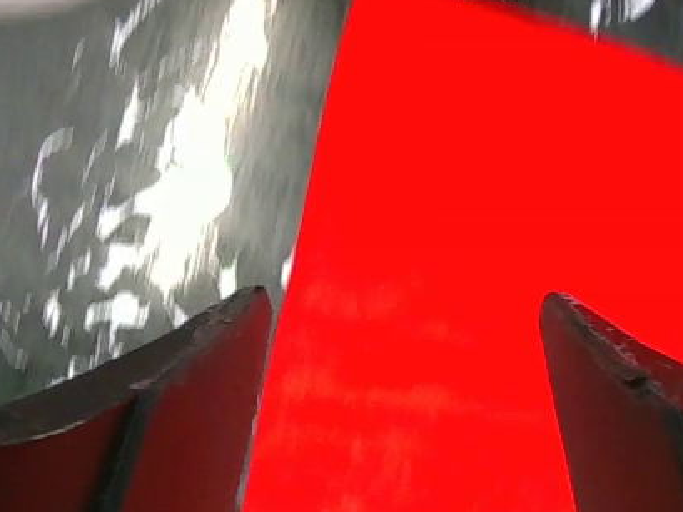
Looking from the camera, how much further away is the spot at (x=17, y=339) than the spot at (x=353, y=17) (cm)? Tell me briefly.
It's 5.9cm farther away.

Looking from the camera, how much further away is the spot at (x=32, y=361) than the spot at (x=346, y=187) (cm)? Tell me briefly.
It's 4.0cm farther away.

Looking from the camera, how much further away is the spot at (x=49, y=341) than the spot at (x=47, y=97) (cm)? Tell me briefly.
It's 3.8cm farther away.

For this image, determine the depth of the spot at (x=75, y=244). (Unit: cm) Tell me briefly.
I'd say 23.5cm.

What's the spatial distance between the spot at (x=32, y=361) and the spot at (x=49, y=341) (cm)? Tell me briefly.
Best guess: 1.2cm.

